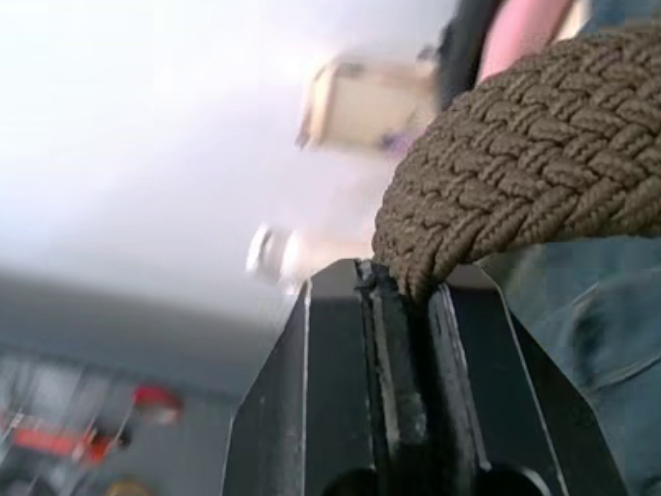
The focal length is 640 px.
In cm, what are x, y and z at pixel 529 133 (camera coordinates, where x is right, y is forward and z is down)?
(2.2, 7.1, -1.3)

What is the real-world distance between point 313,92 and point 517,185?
0.728 meters

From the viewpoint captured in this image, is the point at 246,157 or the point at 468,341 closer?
the point at 468,341

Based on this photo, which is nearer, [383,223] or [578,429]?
[578,429]

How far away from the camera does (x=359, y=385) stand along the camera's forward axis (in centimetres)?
6.2

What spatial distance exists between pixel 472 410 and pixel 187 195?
2.944ft

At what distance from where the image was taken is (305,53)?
758mm

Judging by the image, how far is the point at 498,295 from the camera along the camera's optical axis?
0.236ft

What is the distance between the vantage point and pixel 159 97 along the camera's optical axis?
2.731 feet

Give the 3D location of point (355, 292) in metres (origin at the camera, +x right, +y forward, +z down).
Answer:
(0.003, 0.074, 0.005)

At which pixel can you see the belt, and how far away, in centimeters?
[656,123], 6.6 centimeters

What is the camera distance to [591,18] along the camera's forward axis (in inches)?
17.47

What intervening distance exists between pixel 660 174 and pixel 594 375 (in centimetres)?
27.3

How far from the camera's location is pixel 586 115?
69mm

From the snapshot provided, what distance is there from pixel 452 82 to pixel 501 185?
567mm

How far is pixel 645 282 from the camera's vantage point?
27.9cm

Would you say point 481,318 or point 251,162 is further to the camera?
point 251,162

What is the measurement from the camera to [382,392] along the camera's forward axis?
63 millimetres
